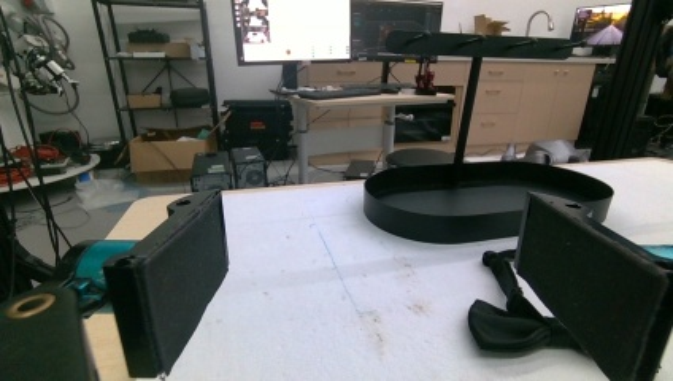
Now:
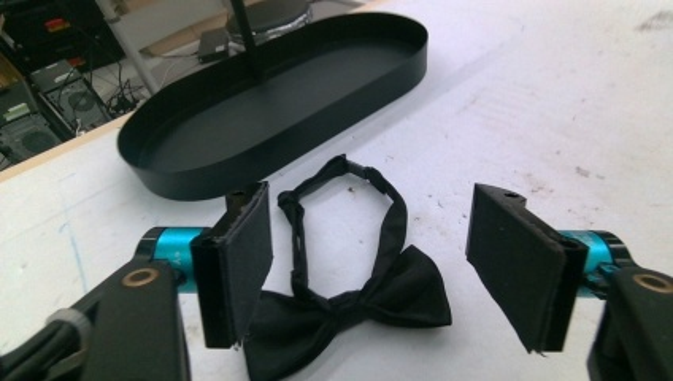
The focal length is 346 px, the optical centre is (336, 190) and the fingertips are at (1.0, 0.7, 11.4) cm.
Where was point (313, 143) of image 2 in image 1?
[508, 233]
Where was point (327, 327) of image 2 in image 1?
[543, 332]
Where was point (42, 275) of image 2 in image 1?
[301, 245]
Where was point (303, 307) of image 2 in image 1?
[517, 316]
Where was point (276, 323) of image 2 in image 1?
[497, 317]
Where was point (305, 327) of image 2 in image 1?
[520, 330]
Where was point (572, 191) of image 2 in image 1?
out of view
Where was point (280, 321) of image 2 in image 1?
[497, 317]
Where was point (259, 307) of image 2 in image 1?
[479, 306]
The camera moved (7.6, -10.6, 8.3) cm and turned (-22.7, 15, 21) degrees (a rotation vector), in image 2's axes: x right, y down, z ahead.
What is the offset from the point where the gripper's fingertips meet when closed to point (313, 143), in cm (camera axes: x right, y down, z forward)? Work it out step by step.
In image 1: (508, 233)
Lens distortion: small
With the camera's turn undone = (508, 233) rotated by (22.7, -15, -21) degrees = (392, 50)
Parallax in y = 50 − 143 = -93 px
Pixels from centre = 50 − 190 = -140 px
Depth = (focal length × move down − pixels from centre × move ahead) / parallax = (346 × (-10.6) − (-140) × 8.3) / (-93) = (-3667.6 − (-1162)) / (-93) = -2505.6 / (-93) = 26.9 cm
Right of the camera = (x − centre x) × depth / focal length = (313 − 336) × 26.9 / 346 = -1.8 cm
Down from the camera = (y − centre y) × depth / focal length = (143 − 190) × 26.9 / 346 = -3.7 cm
From the fingertips = (right, down, depth) − fingertips = (-1.8, -3.7, 26.9) − (1.0, 0.7, 11.4) = (-2.8, -4.4, 15.5) cm
Between the fingers? no
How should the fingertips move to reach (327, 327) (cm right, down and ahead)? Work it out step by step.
In image 1: (543, 332)
Lens distortion: small
With the camera's turn undone = (543, 332) rotated by (22.7, -15, -21) degrees = (438, 128)
Parallax in y = 128 − 327 = -199 px
Pixels from centre = 128 − 190 = -62 px
Depth = (focal length × move down − pixels from centre × move ahead) / parallax = (346 × (-10.6) − (-62) × 8.3) / (-199) = (-3667.6 − (-514.6)) / (-199) = -3153 / (-199) = 15.8 cm
Right of the camera = (x − centre x) × depth / focal length = (327 − 336) × 15.8 / 346 = -0.4 cm
Down from the camera = (y − centre y) × depth / focal length = (327 − 190) × 15.8 / 346 = 6.3 cm
From the fingertips = (right, down, depth) − fingertips = (-0.4, 6.3, 15.8) − (1.0, 0.7, 11.4) = (-1.4, 5.6, 4.4) cm
Between the fingers? no
